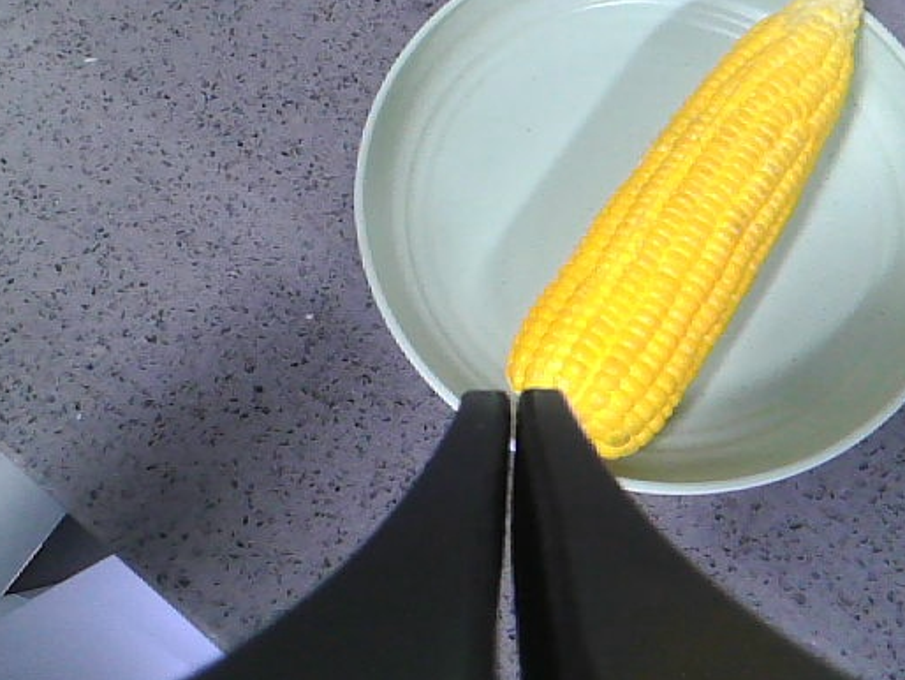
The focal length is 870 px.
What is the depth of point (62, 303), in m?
0.30
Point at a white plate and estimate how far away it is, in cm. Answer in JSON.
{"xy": [529, 96], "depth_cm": 31.6}
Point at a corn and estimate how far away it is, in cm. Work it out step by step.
Location: (618, 333)
Opposite edges: (642, 158), (771, 244)
Span in the image = √((771 − 642)² + (244 − 158)²) = 155 px
Actual span ≈ 4.7 cm
Depth = focal length × actual span ÷ span in the image = 870 × 4.7 ÷ 155 = 26.4 cm
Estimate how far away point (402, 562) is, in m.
0.07
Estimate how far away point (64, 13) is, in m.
0.34
